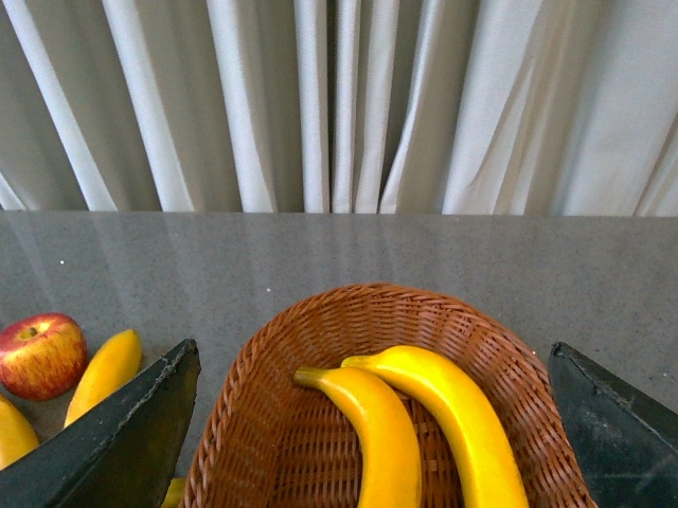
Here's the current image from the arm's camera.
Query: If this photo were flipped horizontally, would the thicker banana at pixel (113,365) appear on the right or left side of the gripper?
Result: right
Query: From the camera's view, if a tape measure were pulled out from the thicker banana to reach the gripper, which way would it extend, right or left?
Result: right
